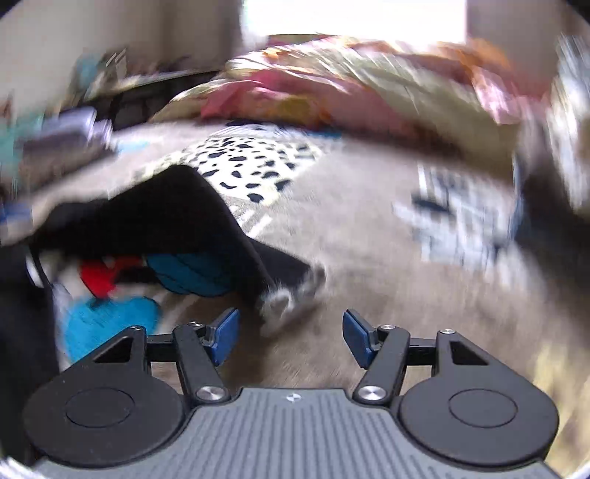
Quick one: depth of pixel (416, 182) (inches)? Number only. -> 14.9
Depth to pixel (168, 193), please. (Unit: inches) Number only. -> 7.7
Guess how far pixel (122, 411) is from the lens. (Unit: inches) Number only. -> 1.6
Compared with pixel (116, 45), is pixel (120, 240) closer to the camera? -> yes
how far pixel (116, 45) from pixel (375, 441)
(Unit: inches) Number only. -> 91.4
Compute the depth of pixel (375, 441) in camera coordinates. (Unit: inches) Number only. -> 1.5
camera to pixel (201, 153) distance pls
(Unit: inches) Number only. -> 19.2
